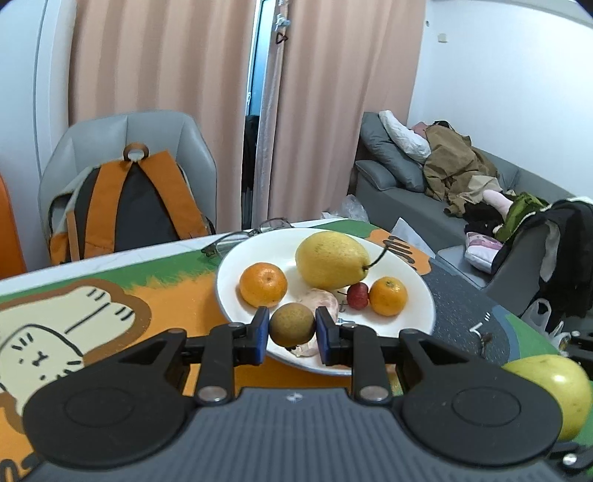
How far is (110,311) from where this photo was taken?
22.4 centimetres

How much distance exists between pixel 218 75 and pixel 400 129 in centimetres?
136.5

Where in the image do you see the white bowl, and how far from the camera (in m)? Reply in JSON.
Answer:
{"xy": [423, 297], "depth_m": 0.246}

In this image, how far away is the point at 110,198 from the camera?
1.546 ft

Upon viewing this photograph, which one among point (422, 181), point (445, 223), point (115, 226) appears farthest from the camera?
point (422, 181)

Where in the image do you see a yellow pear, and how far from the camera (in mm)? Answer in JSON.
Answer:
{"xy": [332, 260], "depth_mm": 253}

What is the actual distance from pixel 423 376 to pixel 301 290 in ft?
0.728

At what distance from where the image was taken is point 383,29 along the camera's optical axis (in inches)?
58.35

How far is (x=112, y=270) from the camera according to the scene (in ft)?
0.908

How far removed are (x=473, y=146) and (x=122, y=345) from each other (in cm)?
252.8

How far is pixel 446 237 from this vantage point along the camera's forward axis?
1.408 m

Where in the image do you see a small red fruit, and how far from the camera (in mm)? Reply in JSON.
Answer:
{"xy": [358, 296], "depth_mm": 259}

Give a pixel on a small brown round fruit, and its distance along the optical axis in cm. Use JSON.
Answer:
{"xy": [292, 324], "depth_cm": 13.3}

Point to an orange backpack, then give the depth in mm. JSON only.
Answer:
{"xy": [126, 208], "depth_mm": 484}

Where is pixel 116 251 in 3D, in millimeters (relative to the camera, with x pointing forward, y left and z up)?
(443, 334, -6)

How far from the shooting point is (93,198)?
454mm

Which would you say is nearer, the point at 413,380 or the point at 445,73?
the point at 413,380

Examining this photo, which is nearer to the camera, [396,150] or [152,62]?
[152,62]

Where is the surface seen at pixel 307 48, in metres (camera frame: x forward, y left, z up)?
(1.269, -0.078, 1.135)

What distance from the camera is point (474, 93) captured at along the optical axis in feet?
5.558

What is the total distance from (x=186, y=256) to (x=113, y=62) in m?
1.180

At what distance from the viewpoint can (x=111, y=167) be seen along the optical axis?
50.5cm
